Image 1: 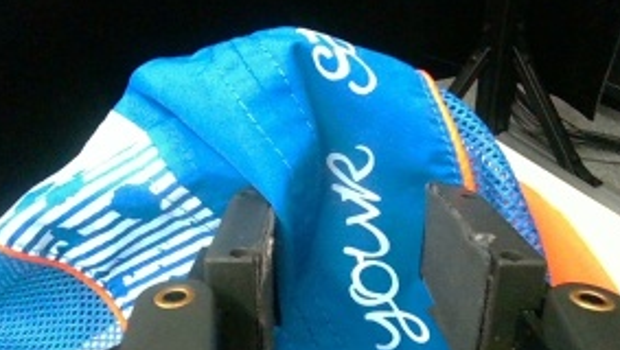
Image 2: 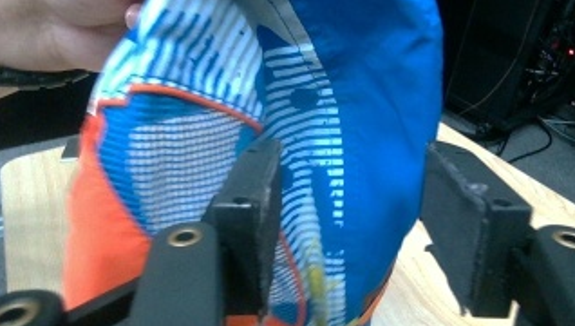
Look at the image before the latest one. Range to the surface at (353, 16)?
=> Roughly 1192 mm from the viewpoint.
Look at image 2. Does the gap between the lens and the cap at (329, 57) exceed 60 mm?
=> yes
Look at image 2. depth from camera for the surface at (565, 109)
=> Somewhere near 1835 mm.
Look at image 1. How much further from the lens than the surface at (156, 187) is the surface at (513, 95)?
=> About 1318 mm.
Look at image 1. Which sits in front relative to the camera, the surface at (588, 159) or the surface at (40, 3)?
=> The closer one is the surface at (40, 3).
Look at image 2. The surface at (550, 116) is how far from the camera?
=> 1831 mm from the camera.
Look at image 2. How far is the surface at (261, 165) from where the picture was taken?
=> Depth: 85 mm.
